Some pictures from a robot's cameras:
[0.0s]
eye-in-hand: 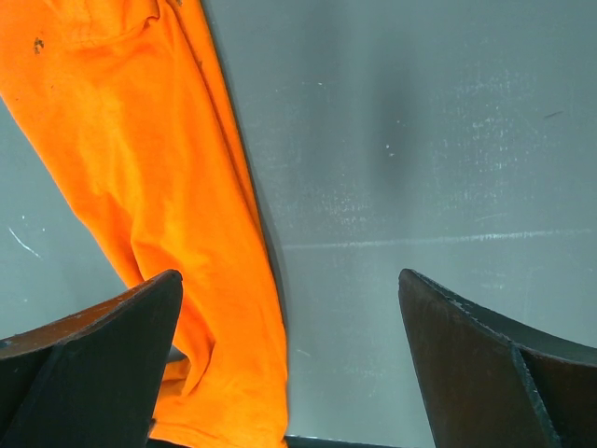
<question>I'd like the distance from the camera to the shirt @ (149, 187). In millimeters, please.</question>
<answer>253 mm</answer>
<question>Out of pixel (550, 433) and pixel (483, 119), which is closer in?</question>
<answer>pixel (550, 433)</answer>
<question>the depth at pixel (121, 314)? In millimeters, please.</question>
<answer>97 mm</answer>
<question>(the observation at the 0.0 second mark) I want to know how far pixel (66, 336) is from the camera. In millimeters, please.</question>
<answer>80 mm</answer>
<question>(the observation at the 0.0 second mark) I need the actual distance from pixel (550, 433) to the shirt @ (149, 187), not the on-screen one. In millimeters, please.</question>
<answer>248 mm</answer>
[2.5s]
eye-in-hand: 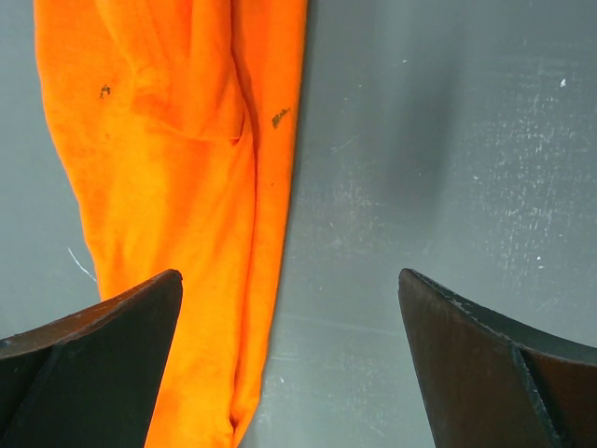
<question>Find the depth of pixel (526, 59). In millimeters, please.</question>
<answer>157 mm</answer>
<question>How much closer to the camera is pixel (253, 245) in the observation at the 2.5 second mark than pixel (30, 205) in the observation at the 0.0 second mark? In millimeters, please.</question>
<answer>80 mm</answer>
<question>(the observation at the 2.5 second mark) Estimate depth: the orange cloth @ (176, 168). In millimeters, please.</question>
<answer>213 mm</answer>
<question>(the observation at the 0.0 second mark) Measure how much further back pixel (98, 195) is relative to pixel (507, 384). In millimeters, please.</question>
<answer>190 mm</answer>
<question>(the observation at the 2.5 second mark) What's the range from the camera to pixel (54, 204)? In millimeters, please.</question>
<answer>284 mm</answer>
